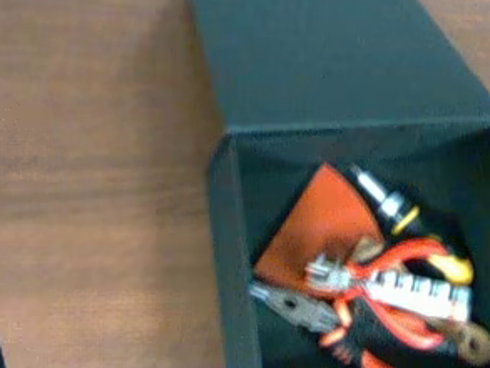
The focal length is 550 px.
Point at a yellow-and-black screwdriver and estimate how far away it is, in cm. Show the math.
Pixel: (398, 213)
Endpoints: (350, 168), (464, 283)
Size in pixels = √((464 − 350)² + (283 − 168)²) = 162 px
Real size ≈ 11.8 cm
Distance = focal length × real size / size in pixels = 550 × 11.8 / 162 = 40.1 cm
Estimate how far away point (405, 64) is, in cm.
40.3
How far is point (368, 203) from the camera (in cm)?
41.7
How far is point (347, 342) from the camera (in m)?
0.37
